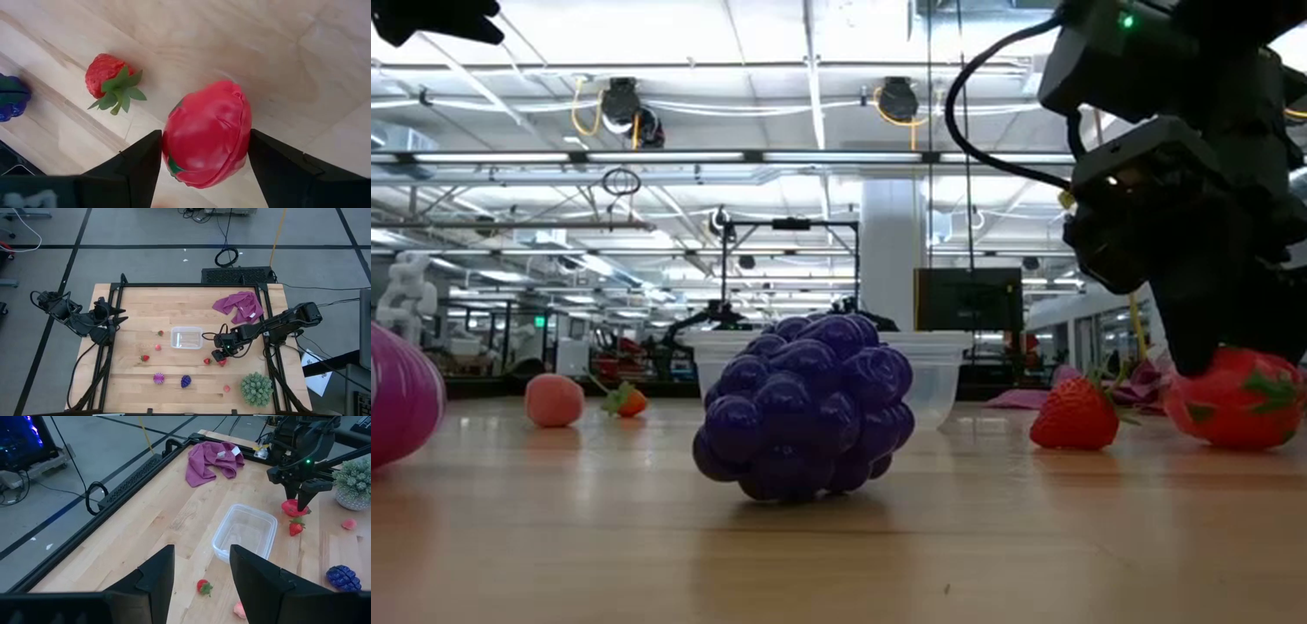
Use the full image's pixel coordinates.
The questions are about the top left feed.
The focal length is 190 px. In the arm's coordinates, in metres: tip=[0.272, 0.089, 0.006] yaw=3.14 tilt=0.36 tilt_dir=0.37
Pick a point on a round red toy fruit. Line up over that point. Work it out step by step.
Round red toy fruit: at (209, 141)
Where the gripper would land: (204, 136)
Offset right in the picture ≈ 0.006 m
Offset up in the picture ≈ 0.010 m (as if seen from straight overhead; perspective puts the point's pixel below the landing spot)
Picture right, in the arm's axes = (cos(yaw), sin(yaw)) = (cos(3.14), sin(3.14)) = (-1.000, 0.002)
Picture up, in the arm's axes = (-sin(yaw), cos(yaw)) = (-0.002, -1.000)
Move = offset right · picture right + offset up · picture up = 0.006 · (-1.000, 0.002) + 0.010 · (-0.002, -1.000) = (-0.006, -0.010) m
Target = tip + move = (0.272, 0.089) + (-0.006, -0.010) = (0.266, 0.079) m
Distance to move = √((-0.006)² + (-0.010)²) = 0.012 m
Lined up before the move (within 0.02 m)? 0.012 < 0.02, so yes
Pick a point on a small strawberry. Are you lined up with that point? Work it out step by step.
Small strawberry: at (107, 78)
Where the gripper would land: (204, 136)
Offset right in the picture ≈ -0.064 m
Offset up in the picture ≈ 0.027 m
Picture right, in the arm's axes = (cos(yaw), sin(yaw)) = (cos(3.14), sin(3.14)) = (-1.000, 0.002)
Picture up, in the arm's axes = (-sin(yaw), cos(yaw)) = (-0.002, -1.000)
Move = offset right · picture right + offset up · picture up = -0.064 · (-1.000, 0.002) + 0.027 · (-0.002, -1.000) = (0.064, -0.027) m
Target = tip + move = (0.272, 0.089) + (0.064, -0.027) = (0.336, 0.062) m
Distance to move = √(0.064² + (-0.027)²) = 0.069 m
Lined up (within 0.02 m)? 0.069 ≥ 0.02, so no
